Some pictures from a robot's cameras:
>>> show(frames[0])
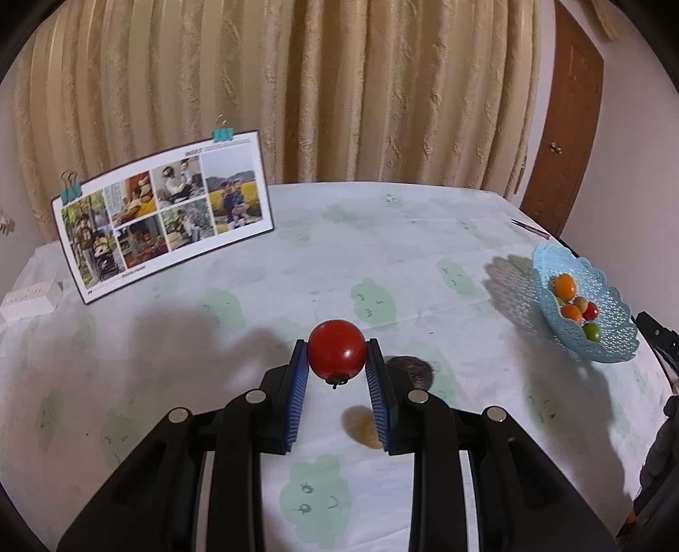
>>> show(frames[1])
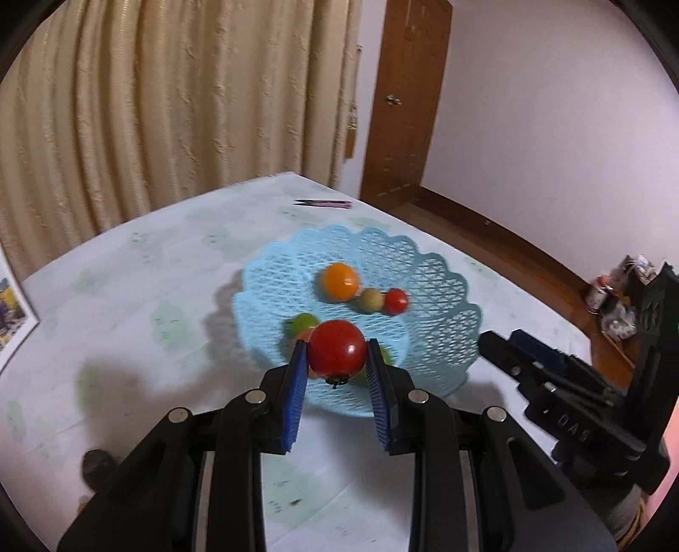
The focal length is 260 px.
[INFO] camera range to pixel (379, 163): 167.4 cm
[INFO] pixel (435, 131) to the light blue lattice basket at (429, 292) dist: 237.3 cm
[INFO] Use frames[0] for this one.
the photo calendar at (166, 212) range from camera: 25.6 cm
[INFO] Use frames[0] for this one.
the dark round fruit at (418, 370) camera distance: 17.6 cm
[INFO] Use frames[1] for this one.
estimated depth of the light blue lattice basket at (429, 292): 26.3 cm
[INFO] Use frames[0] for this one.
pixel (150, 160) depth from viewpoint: 22.2 cm
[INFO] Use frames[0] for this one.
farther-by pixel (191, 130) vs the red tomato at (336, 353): 44.1 cm
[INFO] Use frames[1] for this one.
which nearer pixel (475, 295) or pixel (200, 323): pixel (200, 323)
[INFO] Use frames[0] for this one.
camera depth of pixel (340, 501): 12.1 cm
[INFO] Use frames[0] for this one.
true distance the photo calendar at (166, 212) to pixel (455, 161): 104.2 cm
